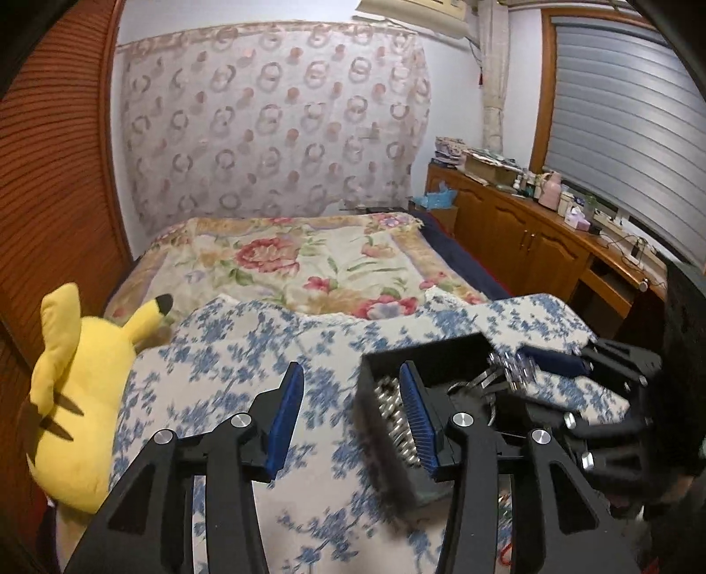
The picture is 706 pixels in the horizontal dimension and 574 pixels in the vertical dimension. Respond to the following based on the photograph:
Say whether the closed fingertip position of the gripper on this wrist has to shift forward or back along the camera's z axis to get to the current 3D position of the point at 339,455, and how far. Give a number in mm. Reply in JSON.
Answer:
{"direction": "forward", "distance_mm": 70}

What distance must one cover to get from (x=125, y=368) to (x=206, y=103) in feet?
5.907

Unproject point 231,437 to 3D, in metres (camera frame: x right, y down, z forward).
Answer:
(-0.036, 0.041, 0.068)

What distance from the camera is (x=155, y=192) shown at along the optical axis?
58.68 inches

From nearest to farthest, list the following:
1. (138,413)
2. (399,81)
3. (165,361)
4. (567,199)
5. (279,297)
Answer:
1. (138,413)
2. (165,361)
3. (279,297)
4. (567,199)
5. (399,81)

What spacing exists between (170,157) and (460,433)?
2138 mm

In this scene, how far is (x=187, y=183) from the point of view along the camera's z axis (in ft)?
5.107

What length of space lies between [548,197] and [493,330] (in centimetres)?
152.4

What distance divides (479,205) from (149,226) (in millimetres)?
2422

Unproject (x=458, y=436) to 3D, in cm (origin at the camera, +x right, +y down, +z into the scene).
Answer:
(3.3, 4.2, 7.2)

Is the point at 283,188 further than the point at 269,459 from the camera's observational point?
Yes

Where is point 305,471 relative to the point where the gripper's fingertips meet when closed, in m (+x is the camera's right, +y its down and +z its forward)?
(-0.038, 0.103, 0.056)

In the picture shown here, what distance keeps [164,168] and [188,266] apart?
122.2cm

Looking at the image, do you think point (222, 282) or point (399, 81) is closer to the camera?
point (222, 282)

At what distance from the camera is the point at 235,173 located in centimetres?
165.3

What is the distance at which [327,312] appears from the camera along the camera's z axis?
2.477 ft

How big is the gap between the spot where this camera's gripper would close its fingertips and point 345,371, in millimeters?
147

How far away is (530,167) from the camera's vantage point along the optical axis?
1.481 m

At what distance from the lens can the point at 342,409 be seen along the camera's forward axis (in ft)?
0.778

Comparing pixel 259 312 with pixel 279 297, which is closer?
pixel 259 312

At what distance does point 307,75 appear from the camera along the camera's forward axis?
1375mm

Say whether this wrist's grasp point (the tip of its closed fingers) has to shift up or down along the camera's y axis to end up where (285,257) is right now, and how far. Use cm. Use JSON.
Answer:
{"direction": "up", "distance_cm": 20.2}

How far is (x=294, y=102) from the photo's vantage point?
4.847 feet

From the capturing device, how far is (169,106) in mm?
1164

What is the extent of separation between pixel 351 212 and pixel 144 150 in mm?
1725

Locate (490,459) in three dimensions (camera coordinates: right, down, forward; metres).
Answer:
(0.037, 0.043, 0.058)

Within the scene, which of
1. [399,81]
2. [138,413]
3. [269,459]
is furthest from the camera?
[399,81]
